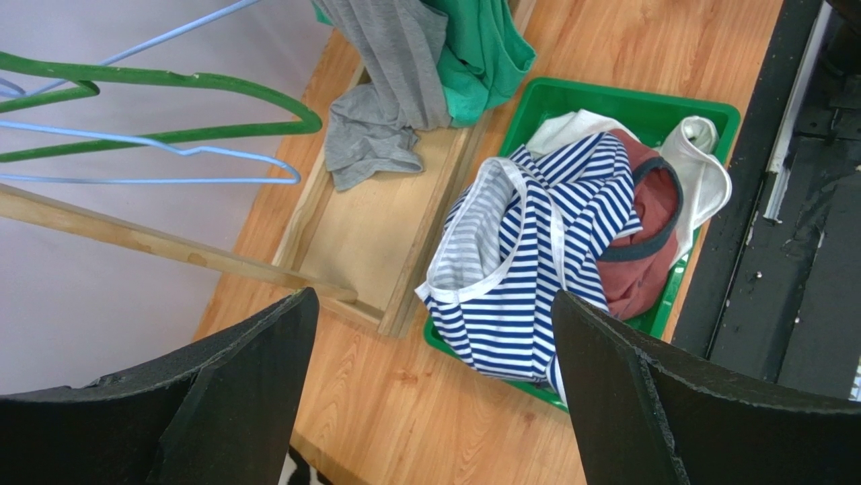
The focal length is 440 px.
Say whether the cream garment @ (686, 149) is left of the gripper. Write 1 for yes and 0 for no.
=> 0
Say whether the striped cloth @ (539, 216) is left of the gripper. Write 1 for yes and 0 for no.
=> 0
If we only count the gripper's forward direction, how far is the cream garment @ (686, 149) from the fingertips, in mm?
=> 293mm.
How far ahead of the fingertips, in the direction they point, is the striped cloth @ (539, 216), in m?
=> 0.196m.
